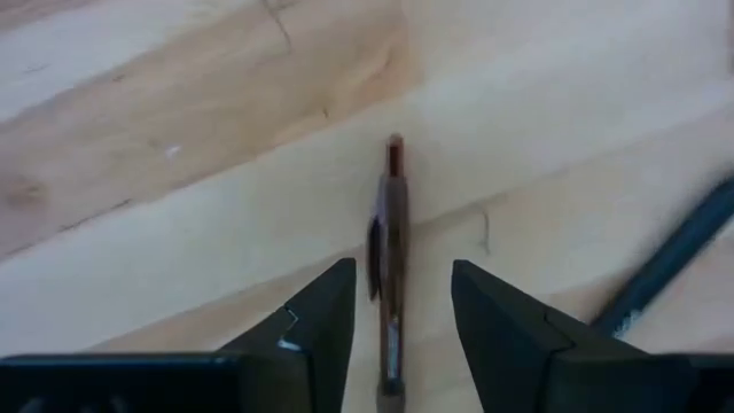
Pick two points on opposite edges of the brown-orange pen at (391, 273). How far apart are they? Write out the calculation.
Physical size ≈ 1.5 cm
Edges: (367, 273), (406, 273)
Apparent size = 406 - 367 = 39 px
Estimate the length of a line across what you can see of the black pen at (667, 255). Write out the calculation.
Physical size ≈ 1.3 cm
Edges: (658, 247), (682, 268)
Apparent size = √((682 - 658)² + (268 - 247)²) = 32 px
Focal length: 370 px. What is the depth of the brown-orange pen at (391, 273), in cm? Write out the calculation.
Depth = focal length × physical size / apparent size = 370 × 1.5 / 39 = 14.2 cm
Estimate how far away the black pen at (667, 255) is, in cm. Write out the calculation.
Depth = focal length × physical size / apparent size = 370 × 1.3 / 32 = 15.0 cm
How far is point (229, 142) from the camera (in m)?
0.132
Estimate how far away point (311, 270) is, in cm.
14.7
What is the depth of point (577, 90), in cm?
12.9
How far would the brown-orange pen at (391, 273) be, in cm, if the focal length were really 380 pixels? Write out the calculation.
Depth = focal length × physical size / apparent size = 380 × 1.5 / 39 = 14.6 cm
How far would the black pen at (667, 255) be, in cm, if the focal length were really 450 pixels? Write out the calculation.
Depth = focal length × physical size / apparent size = 450 × 1.3 / 32 = 18.3 cm
